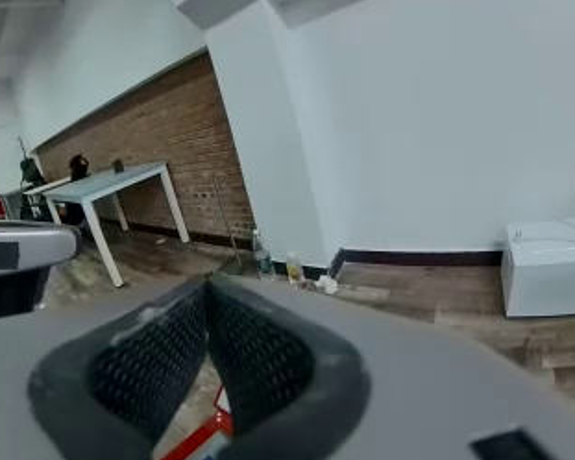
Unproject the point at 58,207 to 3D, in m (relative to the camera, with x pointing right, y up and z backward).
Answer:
(-2.360, 0.082, -2.349)

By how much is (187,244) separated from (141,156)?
0.897 m

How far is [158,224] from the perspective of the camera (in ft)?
8.264

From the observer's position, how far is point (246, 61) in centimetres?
117.8

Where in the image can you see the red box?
[185,451]

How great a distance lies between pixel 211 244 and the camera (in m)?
2.239

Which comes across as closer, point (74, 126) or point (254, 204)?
point (254, 204)

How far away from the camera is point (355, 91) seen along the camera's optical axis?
1.222 meters

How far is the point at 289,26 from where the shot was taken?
3.817ft

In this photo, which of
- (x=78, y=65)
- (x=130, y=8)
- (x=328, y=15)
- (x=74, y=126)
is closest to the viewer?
(x=328, y=15)

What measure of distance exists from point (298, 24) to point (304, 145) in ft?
1.989

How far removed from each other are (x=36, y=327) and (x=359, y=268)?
5.420 feet

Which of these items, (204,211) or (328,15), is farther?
(204,211)

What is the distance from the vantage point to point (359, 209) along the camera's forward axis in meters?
1.530

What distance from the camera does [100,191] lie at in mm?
1585

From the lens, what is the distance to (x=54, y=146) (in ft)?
10.423

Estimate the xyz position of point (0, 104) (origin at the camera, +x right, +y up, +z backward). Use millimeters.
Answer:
(-5296, 1982, -3108)

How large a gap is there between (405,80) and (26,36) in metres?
4.755
